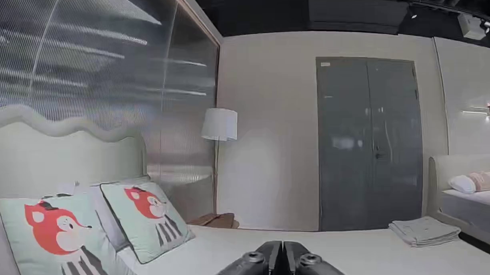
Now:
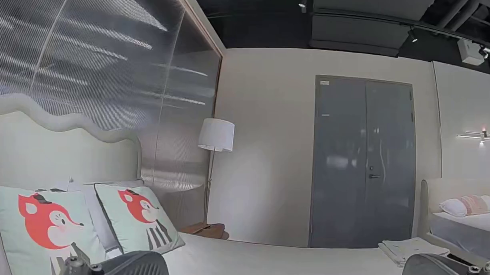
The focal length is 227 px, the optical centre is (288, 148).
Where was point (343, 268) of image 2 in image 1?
[354, 250]
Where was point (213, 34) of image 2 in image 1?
[208, 23]
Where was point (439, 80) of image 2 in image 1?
[441, 56]
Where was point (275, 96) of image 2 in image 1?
[276, 81]
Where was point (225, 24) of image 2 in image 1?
[220, 12]
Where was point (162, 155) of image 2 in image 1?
[166, 149]
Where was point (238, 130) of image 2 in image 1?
[242, 118]
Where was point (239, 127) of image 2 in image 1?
[243, 115]
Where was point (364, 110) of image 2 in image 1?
[367, 90]
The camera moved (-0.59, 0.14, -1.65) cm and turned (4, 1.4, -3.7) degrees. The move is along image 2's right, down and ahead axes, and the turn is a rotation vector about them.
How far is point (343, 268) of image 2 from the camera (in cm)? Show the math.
Match in image 1: (354, 250)
Lens distortion: too large to triangulate
Depth by eye: about 95.9 cm
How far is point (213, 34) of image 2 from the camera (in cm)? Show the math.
Match in image 1: (208, 23)
Lens distortion: too large to triangulate
Depth by eye: about 261.0 cm
